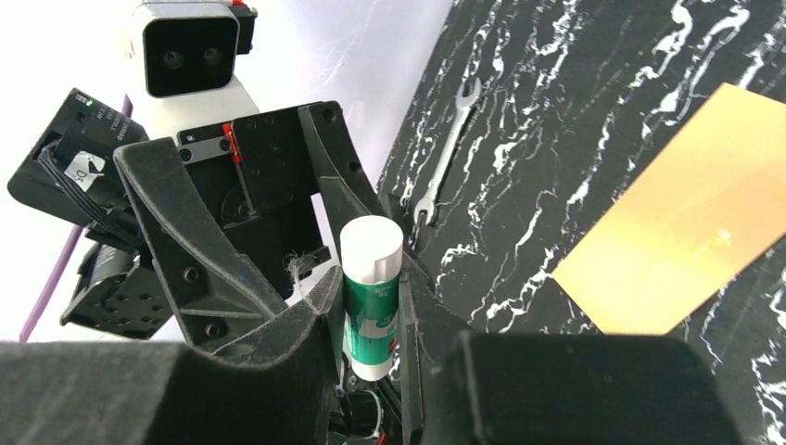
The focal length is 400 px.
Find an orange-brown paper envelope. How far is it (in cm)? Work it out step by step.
Location: (694, 220)
Endpoints: (643, 172), (746, 265)
Span in the image = √((746 − 643)² + (265 − 172)²) = 139 px
Real span ≈ 10.9 cm
Depth = focal length × real span ÷ span in the image = 400 × 10.9 ÷ 139 = 31.4 cm
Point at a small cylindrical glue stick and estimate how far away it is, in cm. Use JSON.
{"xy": [372, 235], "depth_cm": 12.6}
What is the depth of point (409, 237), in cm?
62.4
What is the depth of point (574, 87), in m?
0.446
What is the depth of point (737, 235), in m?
0.298
